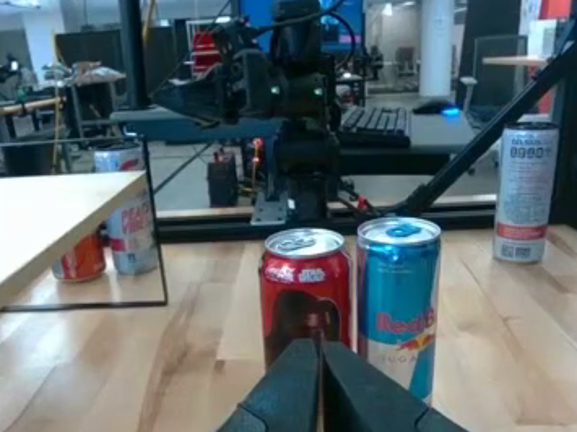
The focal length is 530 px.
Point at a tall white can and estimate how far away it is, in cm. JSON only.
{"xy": [530, 137], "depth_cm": 55.5}
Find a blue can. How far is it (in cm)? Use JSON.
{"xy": [400, 244], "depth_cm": 31.5}
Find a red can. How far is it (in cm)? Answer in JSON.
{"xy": [306, 263], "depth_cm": 33.6}
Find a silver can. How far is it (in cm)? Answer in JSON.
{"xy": [129, 224], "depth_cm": 61.7}
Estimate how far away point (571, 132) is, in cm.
68.8
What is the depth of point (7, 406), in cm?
41.1
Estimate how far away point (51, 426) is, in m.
0.386
